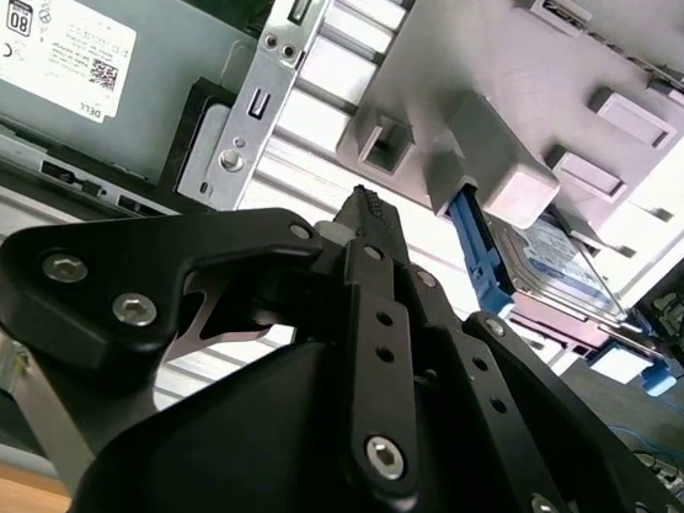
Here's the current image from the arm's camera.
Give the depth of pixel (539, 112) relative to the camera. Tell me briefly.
Looks like 34.3 centimetres.

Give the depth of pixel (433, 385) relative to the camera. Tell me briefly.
Looks like 9.4 centimetres.

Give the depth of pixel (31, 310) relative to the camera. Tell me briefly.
Looks like 6.9 centimetres.

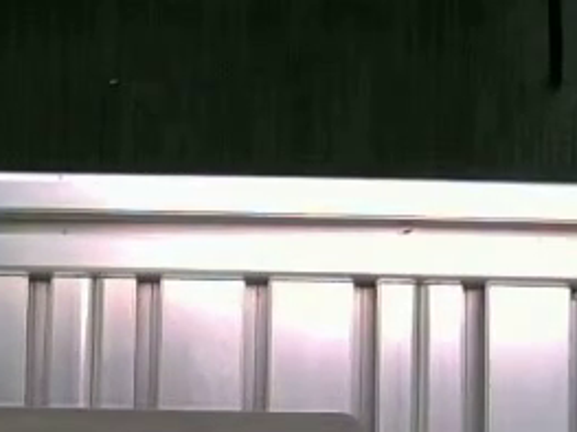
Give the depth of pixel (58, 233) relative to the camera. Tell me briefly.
Looks like 31.5 centimetres.

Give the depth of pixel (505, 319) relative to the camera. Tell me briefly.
Looks like 31.8 centimetres.

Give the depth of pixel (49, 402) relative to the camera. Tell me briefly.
Looks like 30.4 centimetres.

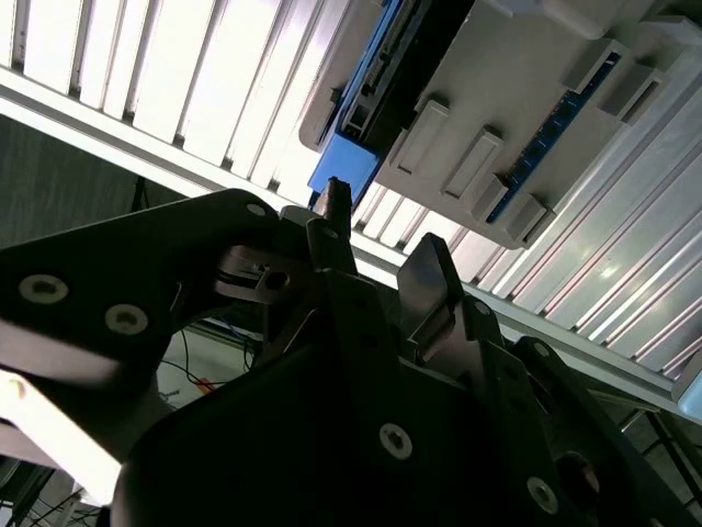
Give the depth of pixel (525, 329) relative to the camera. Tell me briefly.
Looks like 42.1 centimetres.

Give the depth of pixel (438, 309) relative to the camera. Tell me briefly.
Looks like 12.9 centimetres.

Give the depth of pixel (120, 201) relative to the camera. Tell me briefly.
Looks like 122.2 centimetres.

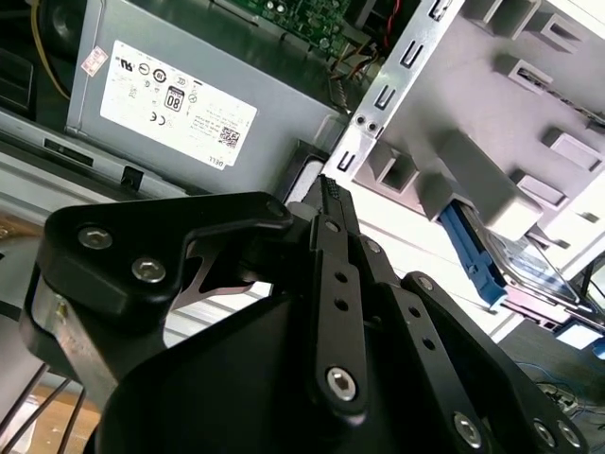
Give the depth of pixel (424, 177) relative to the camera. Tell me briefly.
Looks like 37.9 centimetres.

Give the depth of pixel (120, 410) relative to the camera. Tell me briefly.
Looks like 5.3 centimetres.

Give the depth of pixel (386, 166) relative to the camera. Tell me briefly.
Looks like 33.3 centimetres.

